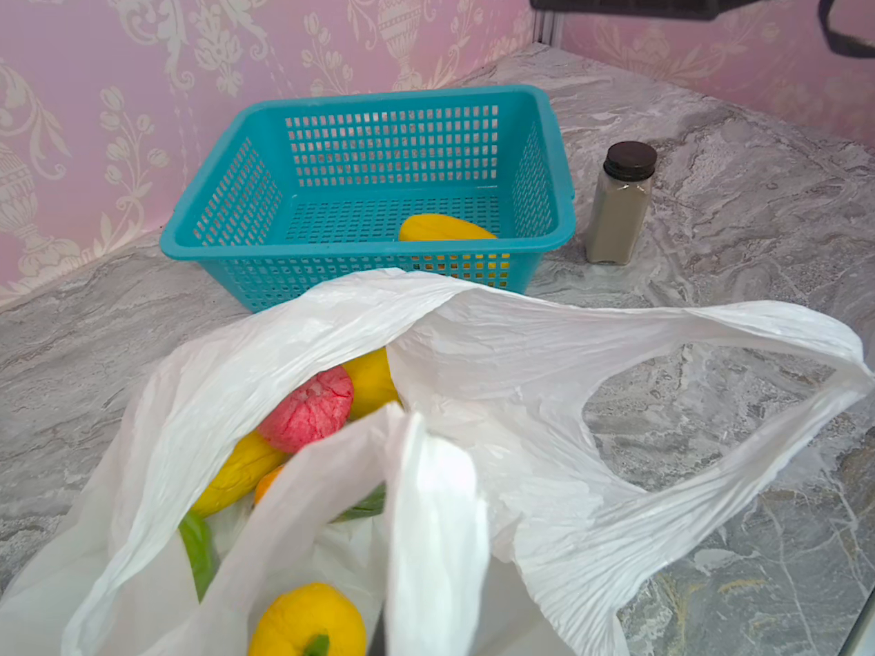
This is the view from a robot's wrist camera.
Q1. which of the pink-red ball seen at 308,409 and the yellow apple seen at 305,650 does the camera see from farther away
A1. the pink-red ball

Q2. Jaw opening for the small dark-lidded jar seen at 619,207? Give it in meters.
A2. roughly 0.050 m

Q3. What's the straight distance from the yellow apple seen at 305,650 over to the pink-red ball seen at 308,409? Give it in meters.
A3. roughly 0.135 m

